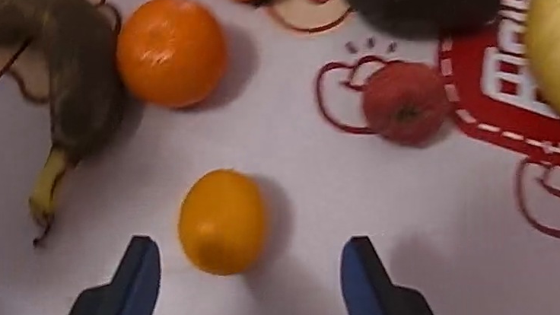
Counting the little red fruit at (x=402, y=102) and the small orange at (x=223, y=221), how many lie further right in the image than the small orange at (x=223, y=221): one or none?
one
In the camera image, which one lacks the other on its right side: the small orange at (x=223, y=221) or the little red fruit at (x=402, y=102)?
the little red fruit
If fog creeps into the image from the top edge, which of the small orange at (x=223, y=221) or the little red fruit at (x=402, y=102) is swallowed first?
the little red fruit
